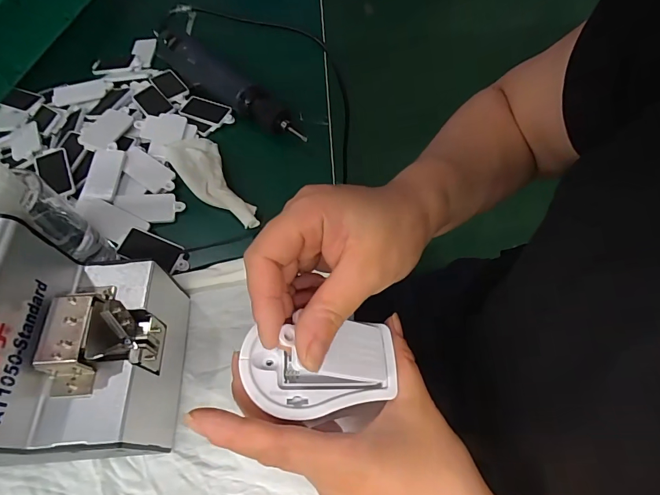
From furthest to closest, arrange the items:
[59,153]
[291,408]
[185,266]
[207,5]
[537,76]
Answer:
[207,5], [59,153], [185,266], [537,76], [291,408]

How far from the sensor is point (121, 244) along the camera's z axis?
38.0 centimetres

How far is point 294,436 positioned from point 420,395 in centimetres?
7.9

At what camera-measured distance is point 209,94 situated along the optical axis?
1.559ft

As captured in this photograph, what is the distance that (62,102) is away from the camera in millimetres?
473

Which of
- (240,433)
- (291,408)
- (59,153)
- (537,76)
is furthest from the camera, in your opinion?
(59,153)

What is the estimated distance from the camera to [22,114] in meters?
0.478

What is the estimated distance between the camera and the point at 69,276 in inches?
11.03

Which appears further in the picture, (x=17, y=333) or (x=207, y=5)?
(x=207, y=5)

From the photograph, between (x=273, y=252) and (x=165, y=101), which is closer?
(x=273, y=252)

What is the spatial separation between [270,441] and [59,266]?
0.676 ft

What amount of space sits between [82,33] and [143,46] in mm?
250

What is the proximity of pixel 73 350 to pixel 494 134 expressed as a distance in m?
0.331

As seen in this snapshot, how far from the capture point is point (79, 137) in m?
0.422

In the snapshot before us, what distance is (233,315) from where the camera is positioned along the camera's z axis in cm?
34.8

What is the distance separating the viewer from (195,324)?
13.59 inches

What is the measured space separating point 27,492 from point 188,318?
6.41 inches

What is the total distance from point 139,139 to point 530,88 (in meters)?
0.402

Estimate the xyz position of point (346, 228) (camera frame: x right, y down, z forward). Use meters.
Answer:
(0.008, -0.009, 0.197)

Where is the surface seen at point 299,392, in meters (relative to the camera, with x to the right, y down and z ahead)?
(-0.017, 0.080, 0.215)

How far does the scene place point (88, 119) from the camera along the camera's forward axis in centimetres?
45.5

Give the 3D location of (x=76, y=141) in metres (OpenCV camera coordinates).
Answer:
(-0.274, -0.115, 0.420)
